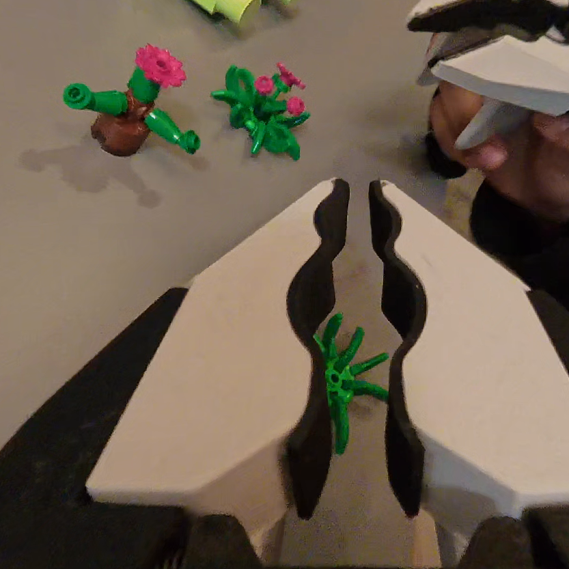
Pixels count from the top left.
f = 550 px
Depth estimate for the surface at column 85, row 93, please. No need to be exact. 16 cm.
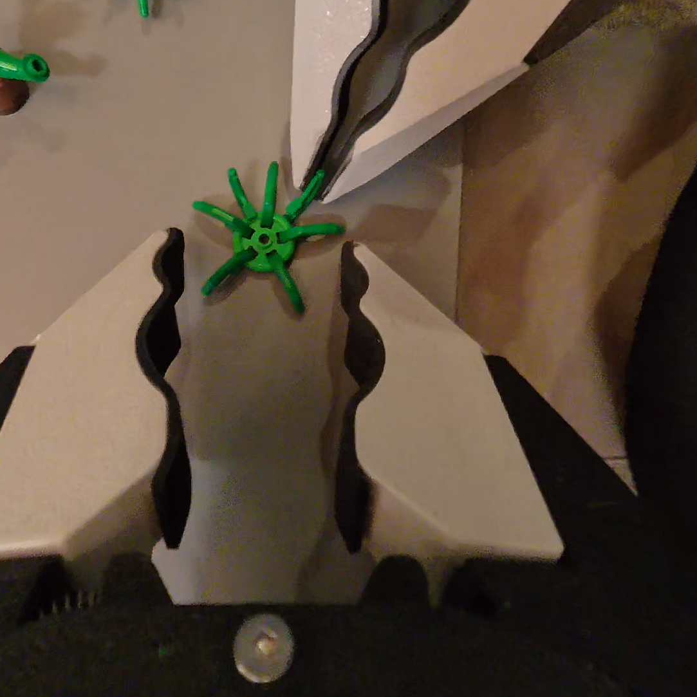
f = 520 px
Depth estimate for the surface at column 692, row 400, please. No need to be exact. 15 cm.
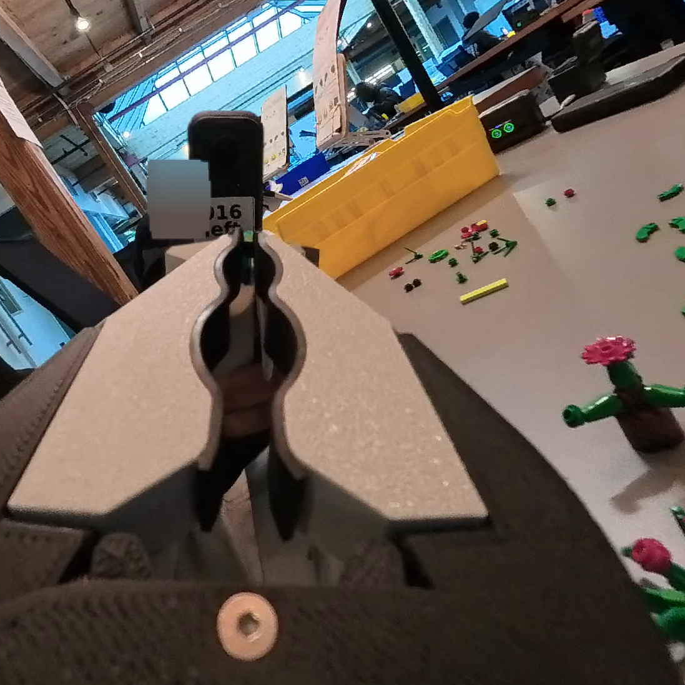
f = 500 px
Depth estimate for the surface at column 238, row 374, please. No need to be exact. 24 cm.
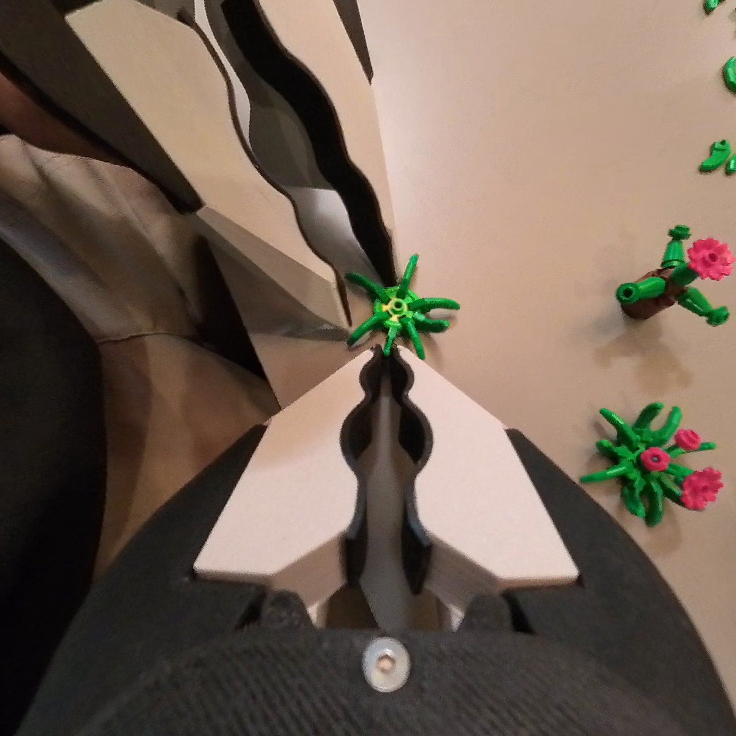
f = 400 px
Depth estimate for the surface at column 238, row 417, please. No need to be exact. 20 cm.
